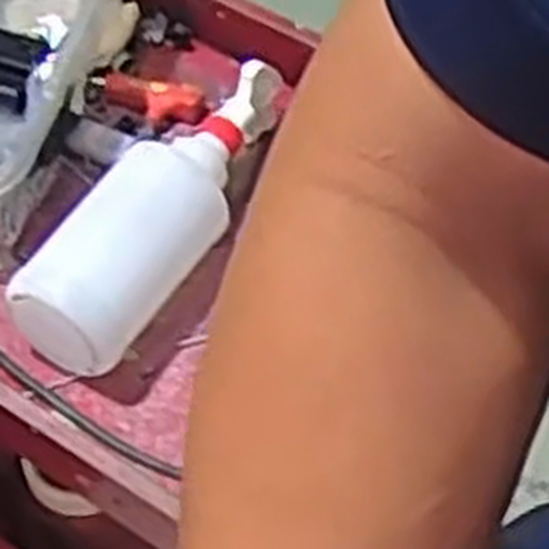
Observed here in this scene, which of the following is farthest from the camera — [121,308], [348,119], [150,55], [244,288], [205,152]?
[150,55]

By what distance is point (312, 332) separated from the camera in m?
0.317

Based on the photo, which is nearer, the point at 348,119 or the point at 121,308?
the point at 348,119

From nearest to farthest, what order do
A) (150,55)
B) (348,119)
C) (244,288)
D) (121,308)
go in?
(348,119) → (244,288) → (121,308) → (150,55)

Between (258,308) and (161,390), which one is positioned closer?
(258,308)

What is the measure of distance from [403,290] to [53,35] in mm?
680

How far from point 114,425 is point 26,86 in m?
0.257

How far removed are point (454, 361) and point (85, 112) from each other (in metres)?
0.655

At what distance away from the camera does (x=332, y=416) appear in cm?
32.0

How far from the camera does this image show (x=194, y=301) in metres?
0.866

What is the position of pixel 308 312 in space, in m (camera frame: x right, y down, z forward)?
(0.008, 0.009, 0.317)

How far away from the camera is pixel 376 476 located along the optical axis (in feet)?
1.066

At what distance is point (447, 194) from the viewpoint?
303mm

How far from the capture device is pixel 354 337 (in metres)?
0.316

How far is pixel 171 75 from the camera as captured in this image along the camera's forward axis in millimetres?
974

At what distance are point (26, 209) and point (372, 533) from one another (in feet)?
2.018

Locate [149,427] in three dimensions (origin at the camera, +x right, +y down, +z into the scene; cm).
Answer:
(-7.6, 9.3, 79.5)

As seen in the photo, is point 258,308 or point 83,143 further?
point 83,143

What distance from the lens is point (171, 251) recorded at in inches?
31.33

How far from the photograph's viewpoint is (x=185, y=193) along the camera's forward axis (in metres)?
0.813

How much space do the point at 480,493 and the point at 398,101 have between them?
106 millimetres

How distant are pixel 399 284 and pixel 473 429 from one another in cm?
4.5

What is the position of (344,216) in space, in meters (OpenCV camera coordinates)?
(0.016, -0.013, 0.309)
